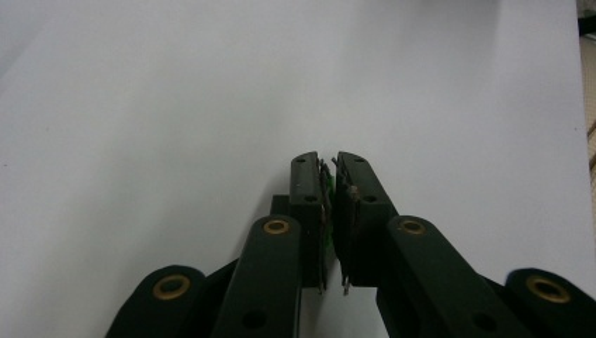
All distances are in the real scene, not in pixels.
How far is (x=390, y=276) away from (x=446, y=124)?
8.4 centimetres

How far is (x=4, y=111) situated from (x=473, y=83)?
0.19 meters

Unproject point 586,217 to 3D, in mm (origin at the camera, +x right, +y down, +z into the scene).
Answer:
(113, 19, 119)

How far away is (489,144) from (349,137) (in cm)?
6.0

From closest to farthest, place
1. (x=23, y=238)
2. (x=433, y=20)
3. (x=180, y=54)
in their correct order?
(x=23, y=238) → (x=180, y=54) → (x=433, y=20)

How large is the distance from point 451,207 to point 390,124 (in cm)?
4.0

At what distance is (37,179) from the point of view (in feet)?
0.35

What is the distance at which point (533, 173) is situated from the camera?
0.12 metres

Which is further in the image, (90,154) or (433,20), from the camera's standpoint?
(433,20)

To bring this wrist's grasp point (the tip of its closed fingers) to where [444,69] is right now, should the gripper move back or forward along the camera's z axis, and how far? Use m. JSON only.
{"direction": "forward", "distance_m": 0.025}

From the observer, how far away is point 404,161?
12.0 centimetres

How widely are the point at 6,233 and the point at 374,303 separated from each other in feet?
0.40

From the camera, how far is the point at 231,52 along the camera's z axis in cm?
13.2

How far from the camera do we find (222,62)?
129 mm

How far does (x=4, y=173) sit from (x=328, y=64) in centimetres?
12.8

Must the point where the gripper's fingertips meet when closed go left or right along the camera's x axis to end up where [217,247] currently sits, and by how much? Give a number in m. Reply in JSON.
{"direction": "left", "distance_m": 0.037}

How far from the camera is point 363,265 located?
76 mm

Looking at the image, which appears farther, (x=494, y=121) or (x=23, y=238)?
(x=494, y=121)

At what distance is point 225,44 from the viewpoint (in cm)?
13.3

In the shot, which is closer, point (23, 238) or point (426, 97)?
point (23, 238)

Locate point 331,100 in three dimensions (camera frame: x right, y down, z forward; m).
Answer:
(0.014, -0.029, 0.127)

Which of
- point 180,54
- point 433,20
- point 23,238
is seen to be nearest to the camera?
point 23,238

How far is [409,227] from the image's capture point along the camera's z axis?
7.0 cm

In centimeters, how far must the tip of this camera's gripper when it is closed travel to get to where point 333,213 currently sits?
2.5

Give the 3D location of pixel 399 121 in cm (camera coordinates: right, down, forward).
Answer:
(4.2, -2.0, 12.7)

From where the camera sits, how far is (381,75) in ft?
0.44

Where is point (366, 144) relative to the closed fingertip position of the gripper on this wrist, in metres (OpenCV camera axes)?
(0.018, -0.017, 0.008)
